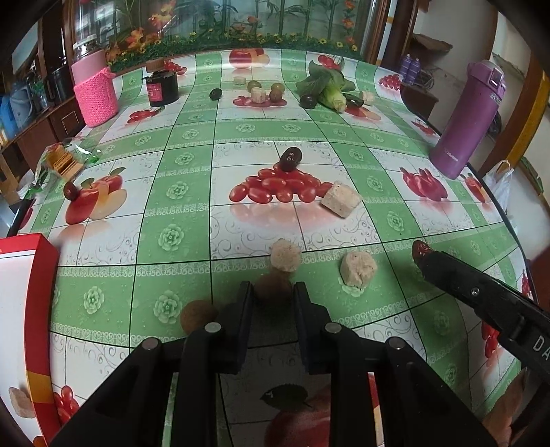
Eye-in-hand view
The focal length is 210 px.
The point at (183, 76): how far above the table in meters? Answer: 0.018 meters
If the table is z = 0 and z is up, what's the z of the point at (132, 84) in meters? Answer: 0.024 meters
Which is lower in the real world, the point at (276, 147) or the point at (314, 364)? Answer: The point at (276, 147)
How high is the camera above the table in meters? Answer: 0.128 meters
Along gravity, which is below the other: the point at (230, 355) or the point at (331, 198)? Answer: The point at (331, 198)
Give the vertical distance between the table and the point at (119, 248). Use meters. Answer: 0.000 meters
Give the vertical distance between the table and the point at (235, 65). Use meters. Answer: 0.032 meters
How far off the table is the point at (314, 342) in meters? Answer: 0.045 meters
